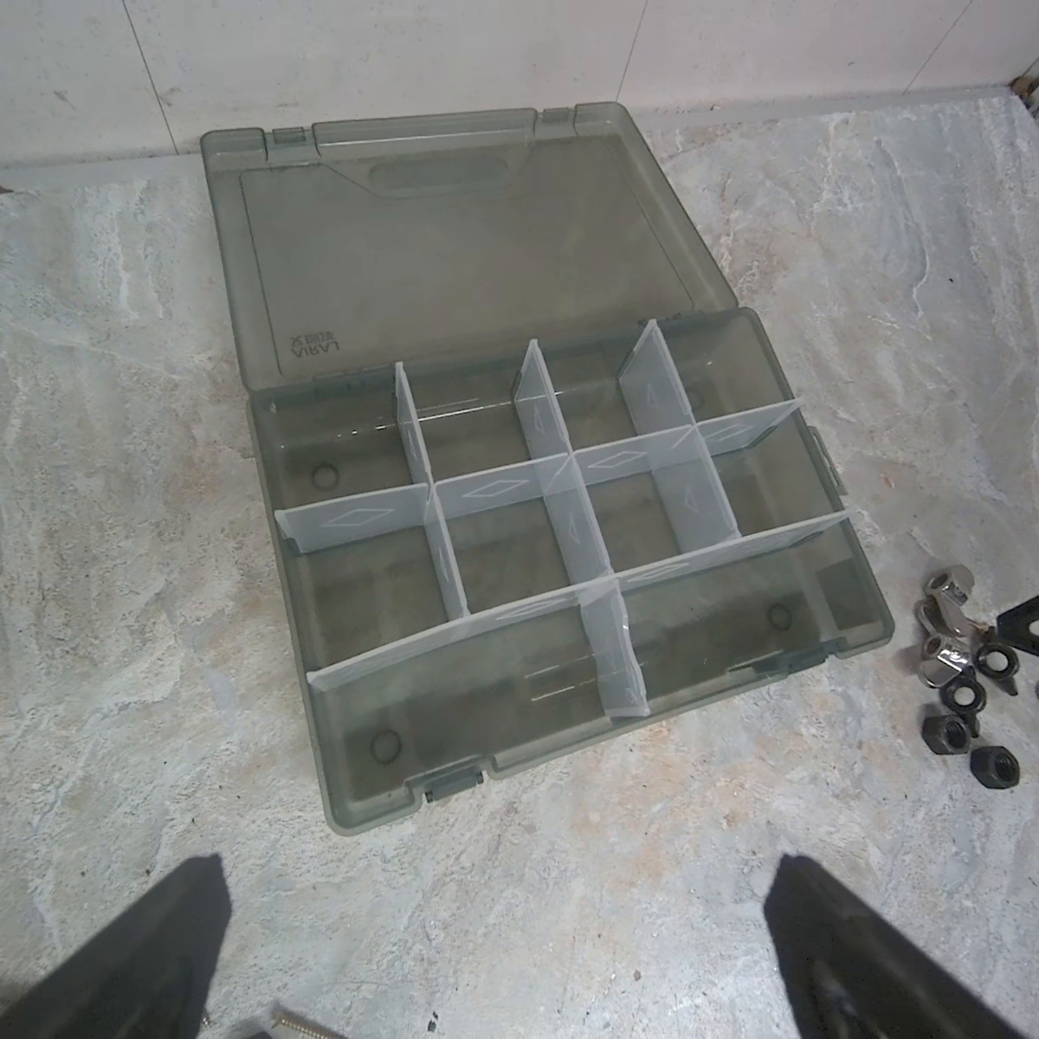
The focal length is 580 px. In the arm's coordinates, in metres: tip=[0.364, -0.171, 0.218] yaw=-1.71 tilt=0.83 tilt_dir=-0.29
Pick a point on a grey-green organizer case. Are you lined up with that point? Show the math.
Grey-green organizer case: pixel (569, 550)
Where the gripper would land if it went straight down: (420, 817)
Gap right in the picture ≈ 0.077 m
Gap up in the picture ≈ 0.128 m
Picture right, in the arm's axes = (cos(yaw), sin(yaw)) = (cos(-1.71), sin(-1.71)) = (-0.139, -0.990)
Picture up, in the arm's axes = (-sin(yaw), cos(yaw)) = (0.990, -0.139)
Move = gap right × picture right + gap up × picture up = 0.077 × (-0.139, -0.990) + 0.128 × (0.990, -0.139) = (0.116, -0.094) m
New position = tip + move = (0.364, -0.171) + (0.116, -0.094) = (0.480, -0.265) m
Length of the move = √(0.116² + (-0.094)²) = 0.149 m
Lined up (within 0.02 m)? 0.149 ≥ 0.02, so no
